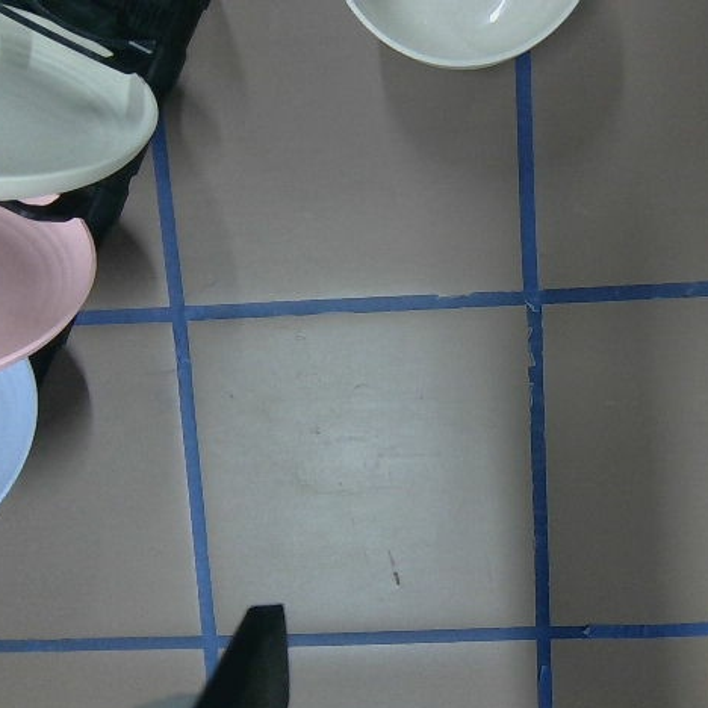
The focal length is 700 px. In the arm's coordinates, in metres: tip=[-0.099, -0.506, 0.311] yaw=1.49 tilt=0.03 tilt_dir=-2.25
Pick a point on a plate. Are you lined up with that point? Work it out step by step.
Plate: pixel (23, 271)
Spot straight below the gripper: (475, 403)
Error right in the picture ≈ -0.278 m
Error up in the picture ≈ 0.096 m
Picture right, in the arm's axes = (cos(yaw), sin(yaw)) = (cos(1.49), sin(1.49)) = (0.081, 0.997)
Picture up, in the arm's axes = (-sin(yaw), cos(yaw)) = (-0.997, 0.081)
Move = error right × picture right + error up × picture up = -0.278 × (0.081, 0.997) + 0.096 × (-0.997, 0.081) = (-0.118, -0.269) m
Goal = tip + move = (-0.099, -0.506) + (-0.118, -0.269) = (-0.217, -0.775) m
Length of the move = √((-0.118)² + (-0.269)²) = 0.294 m
Lined up (within 0.02 m)? 0.294 ≥ 0.02, so no
